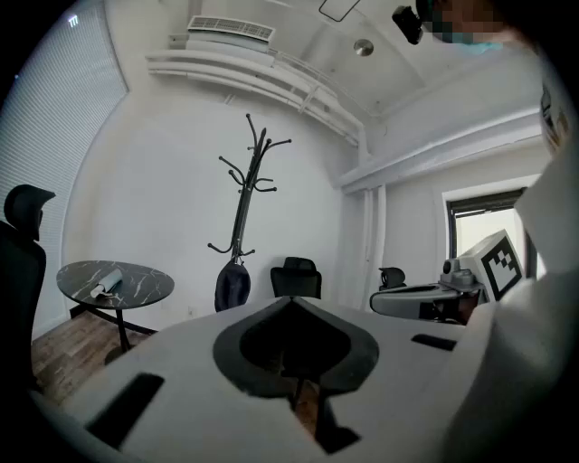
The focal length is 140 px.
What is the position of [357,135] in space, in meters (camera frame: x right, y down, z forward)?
(0.978, -1.379, 1.615)

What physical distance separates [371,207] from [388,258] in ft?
2.04

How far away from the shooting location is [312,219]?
155.5 centimetres

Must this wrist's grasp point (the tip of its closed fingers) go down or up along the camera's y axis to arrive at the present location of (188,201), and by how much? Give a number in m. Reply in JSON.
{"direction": "up", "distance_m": 0.313}

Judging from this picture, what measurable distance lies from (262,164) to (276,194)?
1.200ft

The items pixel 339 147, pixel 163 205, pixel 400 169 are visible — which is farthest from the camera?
pixel 339 147

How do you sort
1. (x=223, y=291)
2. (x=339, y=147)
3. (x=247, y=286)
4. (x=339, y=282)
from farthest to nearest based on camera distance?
(x=339, y=147)
(x=339, y=282)
(x=247, y=286)
(x=223, y=291)

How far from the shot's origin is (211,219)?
3.633ft

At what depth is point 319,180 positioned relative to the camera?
1.64 meters

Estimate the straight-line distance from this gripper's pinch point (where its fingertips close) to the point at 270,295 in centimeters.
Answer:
133.8

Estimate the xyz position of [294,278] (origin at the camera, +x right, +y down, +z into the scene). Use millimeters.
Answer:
(43, 457, 1242)

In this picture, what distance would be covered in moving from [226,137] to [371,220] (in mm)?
1848

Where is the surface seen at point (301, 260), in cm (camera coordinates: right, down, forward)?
(11.6, 29.7, 131.3)

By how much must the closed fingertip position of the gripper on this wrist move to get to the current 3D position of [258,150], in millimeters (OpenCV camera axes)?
(-177, -482, 550)

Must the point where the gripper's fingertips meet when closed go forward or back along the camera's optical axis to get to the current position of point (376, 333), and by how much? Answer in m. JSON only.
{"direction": "back", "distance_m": 0.063}

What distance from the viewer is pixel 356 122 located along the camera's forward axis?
1.39 m

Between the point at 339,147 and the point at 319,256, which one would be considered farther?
the point at 339,147

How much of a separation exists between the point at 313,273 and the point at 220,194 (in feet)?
3.83

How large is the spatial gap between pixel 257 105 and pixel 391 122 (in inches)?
70.56

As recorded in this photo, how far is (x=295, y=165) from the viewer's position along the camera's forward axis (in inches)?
59.59

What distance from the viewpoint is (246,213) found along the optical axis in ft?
2.08

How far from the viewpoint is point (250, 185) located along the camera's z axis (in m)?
0.62

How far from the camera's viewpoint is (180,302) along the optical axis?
36.39 inches

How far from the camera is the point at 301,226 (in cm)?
148.8

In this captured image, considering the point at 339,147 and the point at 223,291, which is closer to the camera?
the point at 223,291

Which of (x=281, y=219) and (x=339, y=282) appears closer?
(x=281, y=219)

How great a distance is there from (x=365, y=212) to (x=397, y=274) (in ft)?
2.75
